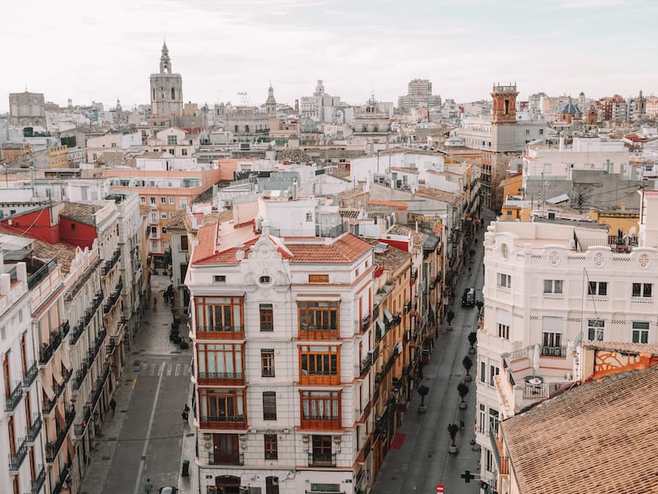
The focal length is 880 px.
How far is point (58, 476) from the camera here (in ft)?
142

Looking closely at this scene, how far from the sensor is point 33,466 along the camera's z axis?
3905 cm

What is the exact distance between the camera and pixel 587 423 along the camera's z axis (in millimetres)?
26001

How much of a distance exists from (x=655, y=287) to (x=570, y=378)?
7.94 metres

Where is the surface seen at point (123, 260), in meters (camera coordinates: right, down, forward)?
(-16.94, 1.10, 72.74)

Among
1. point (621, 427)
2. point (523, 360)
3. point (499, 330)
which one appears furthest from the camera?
point (499, 330)

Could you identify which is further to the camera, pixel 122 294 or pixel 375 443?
pixel 122 294

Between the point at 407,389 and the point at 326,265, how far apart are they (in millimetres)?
21605

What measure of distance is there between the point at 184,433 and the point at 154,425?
8.82 ft

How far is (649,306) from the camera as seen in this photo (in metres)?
40.0

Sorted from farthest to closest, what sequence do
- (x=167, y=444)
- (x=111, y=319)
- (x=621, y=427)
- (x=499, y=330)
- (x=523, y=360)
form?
(x=111, y=319), (x=167, y=444), (x=499, y=330), (x=523, y=360), (x=621, y=427)

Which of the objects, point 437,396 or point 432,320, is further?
point 432,320

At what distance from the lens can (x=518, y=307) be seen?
4139 cm

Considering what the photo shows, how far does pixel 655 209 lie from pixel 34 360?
30.8 metres

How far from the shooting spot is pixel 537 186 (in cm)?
6857

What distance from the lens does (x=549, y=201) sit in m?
65.1

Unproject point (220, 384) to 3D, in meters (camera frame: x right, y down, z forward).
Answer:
(-5.24, 6.64, 42.87)

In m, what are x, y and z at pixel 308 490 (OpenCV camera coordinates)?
(-1.02, 12.09, 43.96)

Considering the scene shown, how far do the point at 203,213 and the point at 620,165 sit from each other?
3654cm

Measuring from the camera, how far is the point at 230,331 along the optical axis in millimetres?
42426

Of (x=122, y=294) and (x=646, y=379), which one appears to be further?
(x=122, y=294)

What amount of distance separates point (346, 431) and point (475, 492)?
894cm

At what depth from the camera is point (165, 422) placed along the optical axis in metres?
57.0
